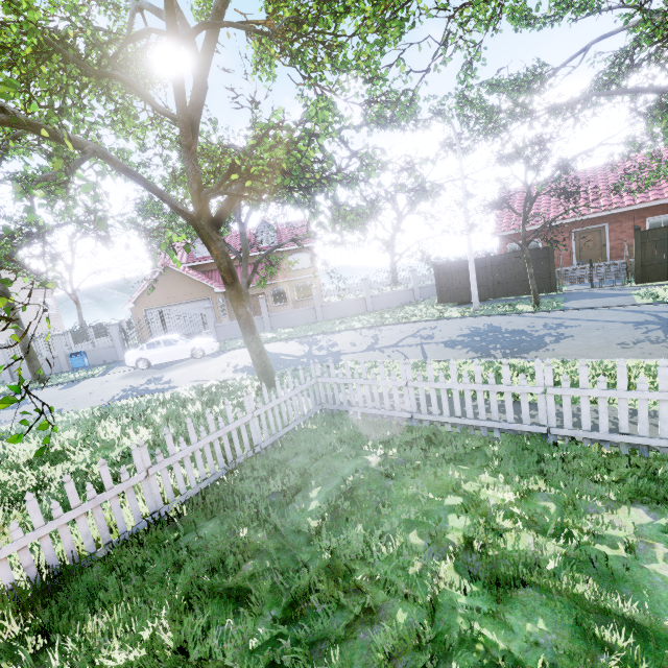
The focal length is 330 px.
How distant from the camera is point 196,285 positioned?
85.7 feet

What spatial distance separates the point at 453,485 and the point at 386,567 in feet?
4.69

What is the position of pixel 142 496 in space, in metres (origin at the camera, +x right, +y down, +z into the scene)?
(-2.64, 2.24, 4.61)

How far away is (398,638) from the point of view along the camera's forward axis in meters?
2.44

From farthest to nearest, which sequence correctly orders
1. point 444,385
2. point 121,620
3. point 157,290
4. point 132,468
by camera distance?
point 157,290 > point 132,468 > point 444,385 > point 121,620

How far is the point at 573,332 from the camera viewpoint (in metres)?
10.2

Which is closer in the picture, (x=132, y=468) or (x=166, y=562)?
(x=166, y=562)

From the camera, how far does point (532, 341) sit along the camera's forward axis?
1002cm

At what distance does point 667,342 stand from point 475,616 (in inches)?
355

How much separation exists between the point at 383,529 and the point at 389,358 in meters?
7.84

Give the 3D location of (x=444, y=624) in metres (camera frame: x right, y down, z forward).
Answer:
(0.82, 2.17, 2.49)

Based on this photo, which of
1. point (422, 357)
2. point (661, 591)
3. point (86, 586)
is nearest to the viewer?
point (661, 591)

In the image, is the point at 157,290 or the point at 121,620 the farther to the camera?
the point at 157,290

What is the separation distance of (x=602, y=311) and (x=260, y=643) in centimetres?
1452

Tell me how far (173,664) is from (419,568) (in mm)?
2058

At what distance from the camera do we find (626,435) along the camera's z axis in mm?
4102

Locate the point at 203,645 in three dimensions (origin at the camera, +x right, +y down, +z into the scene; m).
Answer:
(-0.99, 2.36, 2.53)

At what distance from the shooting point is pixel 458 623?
8.14 ft

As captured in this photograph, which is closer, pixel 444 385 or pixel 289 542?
pixel 289 542

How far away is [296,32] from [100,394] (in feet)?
45.8

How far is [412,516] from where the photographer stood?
356 cm

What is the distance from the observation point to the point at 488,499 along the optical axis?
360 cm

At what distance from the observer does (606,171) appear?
71.1ft
